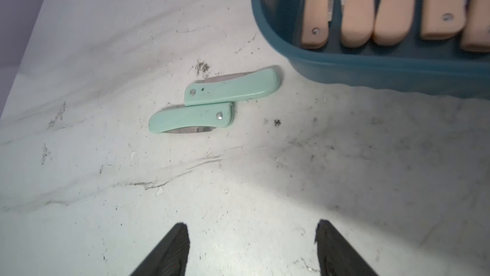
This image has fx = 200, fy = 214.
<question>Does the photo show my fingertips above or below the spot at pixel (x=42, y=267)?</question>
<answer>above</answer>
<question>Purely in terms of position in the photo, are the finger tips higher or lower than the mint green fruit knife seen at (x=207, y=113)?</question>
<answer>lower</answer>
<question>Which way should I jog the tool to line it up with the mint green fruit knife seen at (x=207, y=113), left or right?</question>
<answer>left</answer>
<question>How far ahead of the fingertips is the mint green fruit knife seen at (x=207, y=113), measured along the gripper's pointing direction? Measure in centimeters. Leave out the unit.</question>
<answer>10.5</answer>
